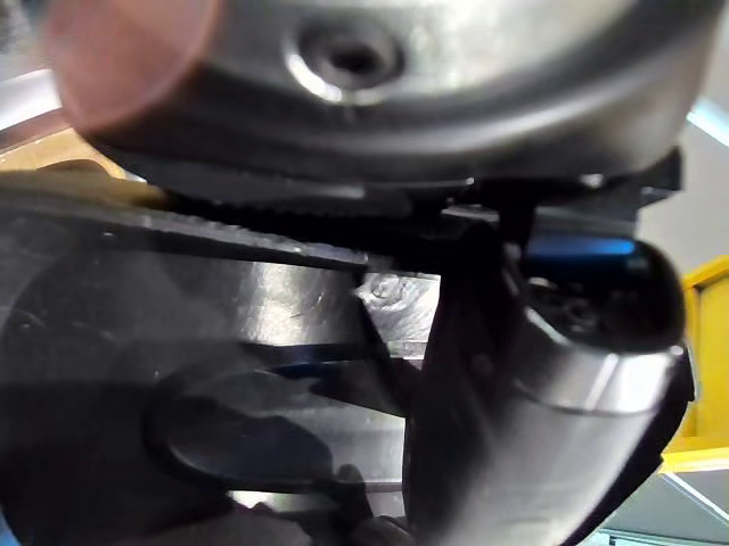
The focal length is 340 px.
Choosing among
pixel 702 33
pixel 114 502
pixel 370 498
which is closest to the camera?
pixel 702 33

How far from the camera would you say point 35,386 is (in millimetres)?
82

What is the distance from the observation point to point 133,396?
91mm

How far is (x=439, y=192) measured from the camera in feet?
0.211

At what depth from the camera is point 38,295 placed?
0.077 metres

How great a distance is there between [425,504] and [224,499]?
0.233ft

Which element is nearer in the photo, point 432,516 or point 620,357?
point 620,357

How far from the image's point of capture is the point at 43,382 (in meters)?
0.082

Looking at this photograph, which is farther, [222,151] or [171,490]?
[171,490]

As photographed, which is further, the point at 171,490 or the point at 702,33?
the point at 171,490

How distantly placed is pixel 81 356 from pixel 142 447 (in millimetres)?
32

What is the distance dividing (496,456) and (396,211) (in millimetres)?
50

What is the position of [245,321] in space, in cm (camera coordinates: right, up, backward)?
(-3.7, -0.8, -9.3)

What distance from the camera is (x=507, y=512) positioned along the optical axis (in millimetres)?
66

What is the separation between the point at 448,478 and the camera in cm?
7.2

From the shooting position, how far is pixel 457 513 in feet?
0.237

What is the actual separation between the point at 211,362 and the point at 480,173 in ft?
0.280

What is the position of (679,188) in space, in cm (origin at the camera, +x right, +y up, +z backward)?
(4.6, 1.6, -5.3)

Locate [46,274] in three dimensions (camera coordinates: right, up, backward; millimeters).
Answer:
(-76, 4, -77)

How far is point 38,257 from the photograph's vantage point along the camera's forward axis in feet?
0.247

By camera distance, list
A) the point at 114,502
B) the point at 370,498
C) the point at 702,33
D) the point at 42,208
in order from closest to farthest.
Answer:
the point at 702,33 < the point at 42,208 < the point at 114,502 < the point at 370,498

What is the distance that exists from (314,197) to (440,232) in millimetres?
29

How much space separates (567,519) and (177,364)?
0.097 metres
